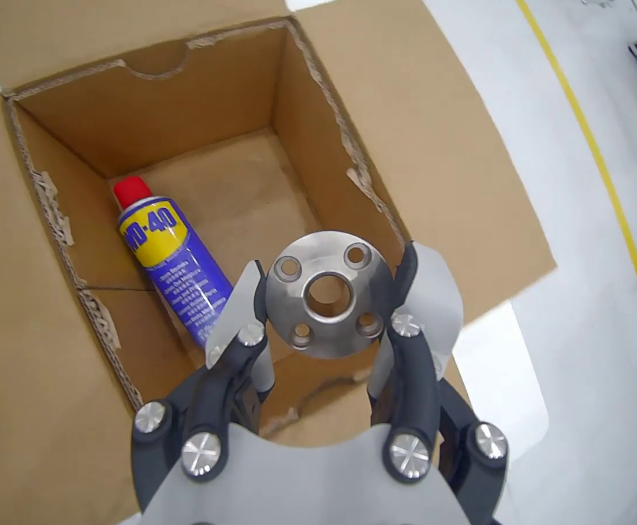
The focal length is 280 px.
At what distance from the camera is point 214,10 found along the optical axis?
209 mm

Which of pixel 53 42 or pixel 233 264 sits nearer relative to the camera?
pixel 53 42

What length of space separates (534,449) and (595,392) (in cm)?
50.9

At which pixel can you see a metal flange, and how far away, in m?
[334, 335], 0.116 m

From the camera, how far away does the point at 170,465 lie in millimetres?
66

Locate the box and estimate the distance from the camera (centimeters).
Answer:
(211, 108), 29.3 centimeters

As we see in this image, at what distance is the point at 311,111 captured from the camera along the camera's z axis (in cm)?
26.5

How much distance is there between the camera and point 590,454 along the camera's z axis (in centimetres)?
126.3

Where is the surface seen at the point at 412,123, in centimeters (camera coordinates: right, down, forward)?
(7.9, -11.8, 23.1)

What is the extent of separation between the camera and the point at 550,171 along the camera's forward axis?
4.815ft

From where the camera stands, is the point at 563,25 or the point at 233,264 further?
the point at 563,25

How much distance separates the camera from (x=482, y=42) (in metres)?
1.477

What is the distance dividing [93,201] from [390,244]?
0.920 feet

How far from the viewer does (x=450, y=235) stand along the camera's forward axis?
0.229 meters

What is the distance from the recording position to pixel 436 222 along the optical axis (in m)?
0.229

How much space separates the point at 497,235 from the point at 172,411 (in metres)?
0.261

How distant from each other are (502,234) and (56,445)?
358 mm

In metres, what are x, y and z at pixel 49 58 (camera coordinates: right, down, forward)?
(-0.195, -0.148, 0.178)

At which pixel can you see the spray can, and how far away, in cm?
(174,254), 27.0 cm

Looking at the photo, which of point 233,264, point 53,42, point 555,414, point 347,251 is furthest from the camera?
point 555,414
